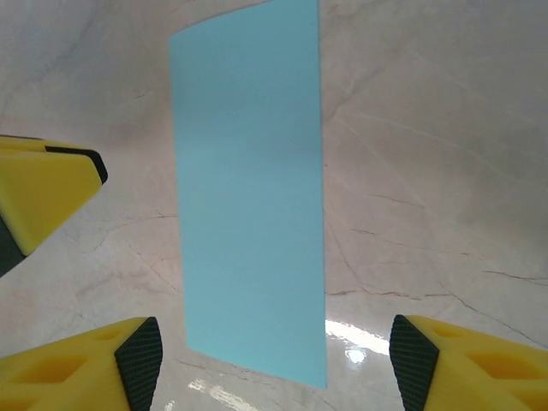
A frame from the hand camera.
**Question:** What is the up/down distance the TCP must travel in the tool frame to align with the sheet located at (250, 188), in centimeters? Positive means down.
**Answer:** -0.2

**Question:** Work out how far the sheet is from the camera's viewpoint. I need it in centimeters.
**Answer:** 17.9

**Question:** Is the sheet to your left, gripper-wise?
**Answer:** yes

